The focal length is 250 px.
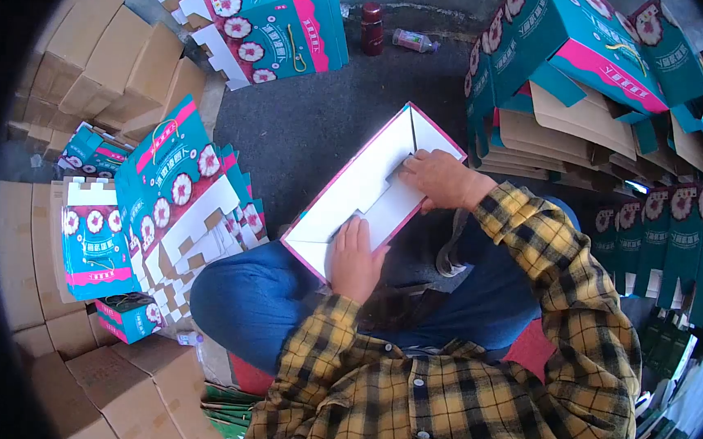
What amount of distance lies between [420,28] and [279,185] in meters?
0.778

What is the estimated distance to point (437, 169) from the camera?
33.5cm

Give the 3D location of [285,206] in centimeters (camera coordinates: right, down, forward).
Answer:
(-21.5, -4.1, 79.8)

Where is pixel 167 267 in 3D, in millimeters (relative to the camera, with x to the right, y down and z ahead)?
(-601, 152, 642)

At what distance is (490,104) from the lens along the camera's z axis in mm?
480

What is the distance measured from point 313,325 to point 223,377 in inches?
35.76

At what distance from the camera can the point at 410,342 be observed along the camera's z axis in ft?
1.332

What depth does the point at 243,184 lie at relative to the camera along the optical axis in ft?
2.491

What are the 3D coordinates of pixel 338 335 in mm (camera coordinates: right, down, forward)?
(-22, 170, 344)

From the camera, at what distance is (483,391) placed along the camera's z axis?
19.2cm

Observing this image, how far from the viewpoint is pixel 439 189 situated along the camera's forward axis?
32.5 cm

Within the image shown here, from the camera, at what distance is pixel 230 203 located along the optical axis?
625 mm

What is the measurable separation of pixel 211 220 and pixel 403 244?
564 mm

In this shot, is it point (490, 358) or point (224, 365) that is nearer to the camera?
point (490, 358)

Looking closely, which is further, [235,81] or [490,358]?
[235,81]

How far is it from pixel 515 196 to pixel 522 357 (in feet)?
2.463

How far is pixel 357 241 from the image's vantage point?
40.6cm

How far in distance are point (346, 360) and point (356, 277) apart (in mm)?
150

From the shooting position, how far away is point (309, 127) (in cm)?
79.9

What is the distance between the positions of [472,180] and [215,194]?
615 mm
